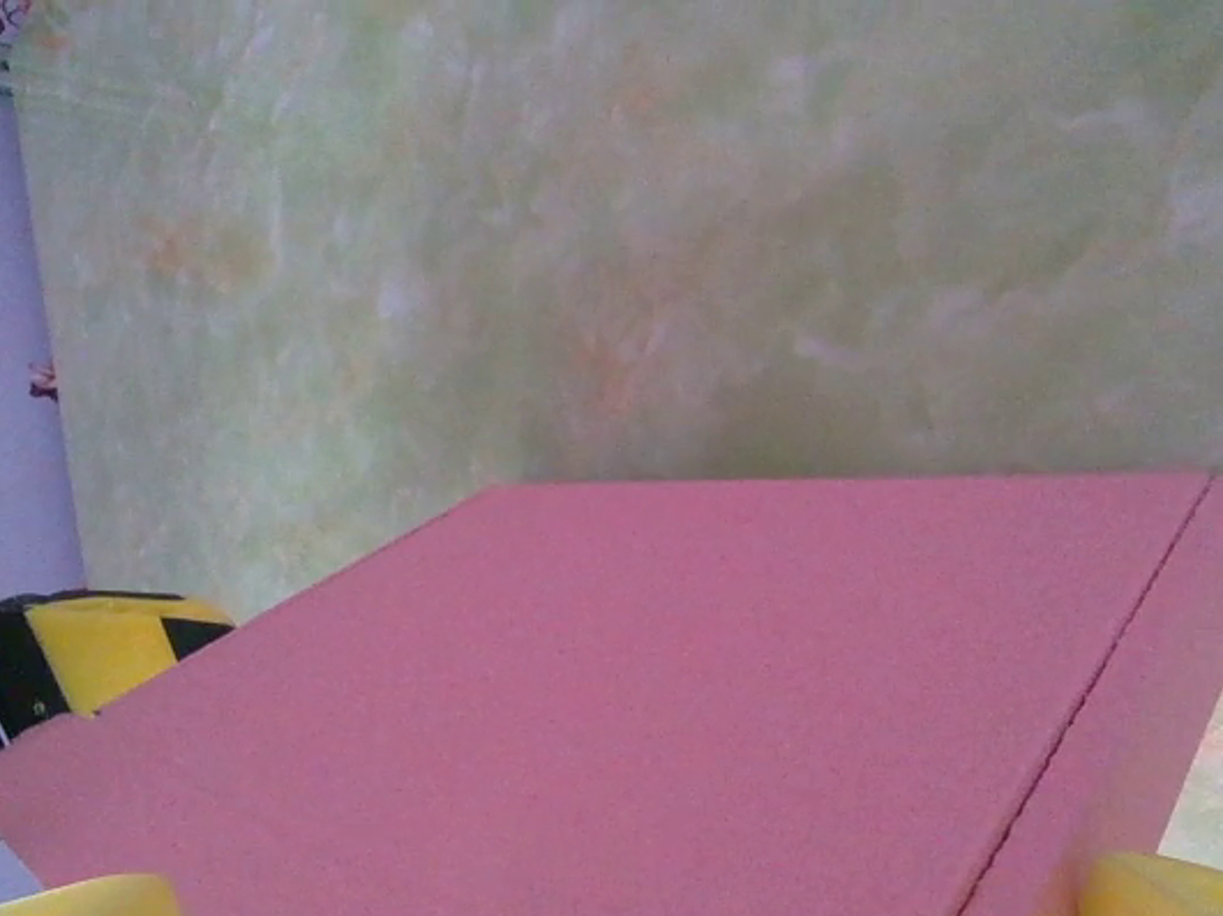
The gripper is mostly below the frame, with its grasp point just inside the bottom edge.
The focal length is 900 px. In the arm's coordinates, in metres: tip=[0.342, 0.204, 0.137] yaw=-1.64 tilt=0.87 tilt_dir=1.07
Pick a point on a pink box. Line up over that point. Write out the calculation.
Pink box: at (621, 794)
Spot straight below the gripper: (627, 907)
Gap right in the image: about -0.014 m
Gap up in the image: about 0.005 m
Image right, in the arm's axes = (cos(yaw), sin(yaw)) = (cos(-1.64), sin(-1.64)) = (-0.069, -0.998)
Image up, in the arm's axes = (-sin(yaw), cos(yaw)) = (0.998, -0.069)
Move = gap right * image right + gap up * image up = -0.014 * (-0.069, -0.998) + 0.005 * (0.998, -0.069) = (0.006, 0.014) m
Target = tip + move = (0.342, 0.204) + (0.006, 0.014) = (0.348, 0.218) m
Length of the move = sqrt(0.006^2 + 0.014^2) = 0.015 m
Lined up before the move (within 0.02 m)? 0.015 < 0.02, so yes
